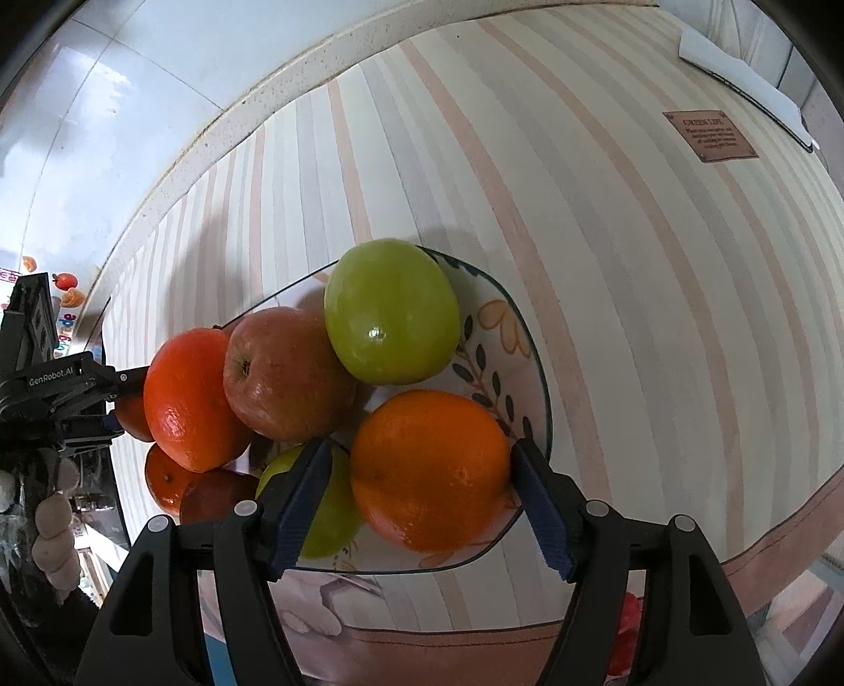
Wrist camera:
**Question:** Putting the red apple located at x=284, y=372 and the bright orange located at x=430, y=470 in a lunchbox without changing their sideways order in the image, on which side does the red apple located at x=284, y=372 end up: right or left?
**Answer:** Left

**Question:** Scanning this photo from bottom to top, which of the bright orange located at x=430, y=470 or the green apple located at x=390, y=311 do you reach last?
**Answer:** The green apple

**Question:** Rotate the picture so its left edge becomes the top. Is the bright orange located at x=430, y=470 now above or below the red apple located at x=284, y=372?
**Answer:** Below

